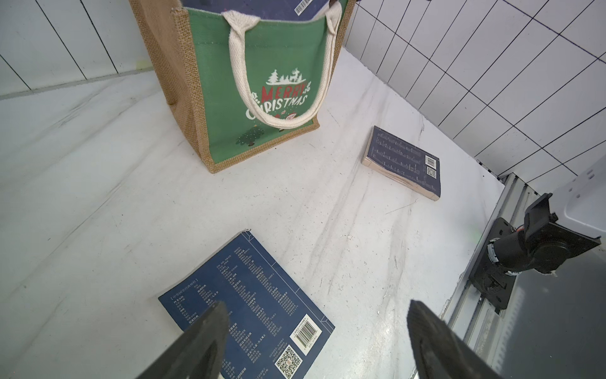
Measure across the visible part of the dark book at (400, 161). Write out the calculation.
True size ≈ 18.3 cm
Edge pixels: (367, 144), (439, 181)
Size in the image = √((439 - 367)² + (181 - 144)²) = 81 px
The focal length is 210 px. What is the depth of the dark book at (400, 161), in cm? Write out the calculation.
Distance from the camera = focal length · true size / size in the image = 210 · 18.3 / 81 = 47.4 cm
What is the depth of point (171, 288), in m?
0.27
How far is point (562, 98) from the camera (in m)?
0.48
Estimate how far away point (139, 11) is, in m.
0.28
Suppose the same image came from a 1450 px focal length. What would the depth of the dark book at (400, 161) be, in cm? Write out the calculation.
Distance from the camera = focal length · true size / size in the image = 1450 · 18.3 / 81 = 327.6 cm
